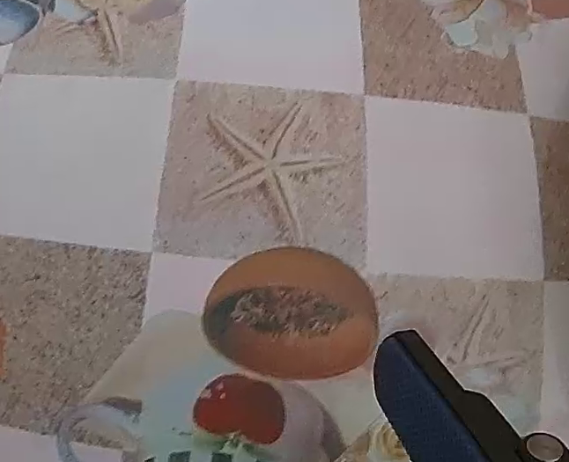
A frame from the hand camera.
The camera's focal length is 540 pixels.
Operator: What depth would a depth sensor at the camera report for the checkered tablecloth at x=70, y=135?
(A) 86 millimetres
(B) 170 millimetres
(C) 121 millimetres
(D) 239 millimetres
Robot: B
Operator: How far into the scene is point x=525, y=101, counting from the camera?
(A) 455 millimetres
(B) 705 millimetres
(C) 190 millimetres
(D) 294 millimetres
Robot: C
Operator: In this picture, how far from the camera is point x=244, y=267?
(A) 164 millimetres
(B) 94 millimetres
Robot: A
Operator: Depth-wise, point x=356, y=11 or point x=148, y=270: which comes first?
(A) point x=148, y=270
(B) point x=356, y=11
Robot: A
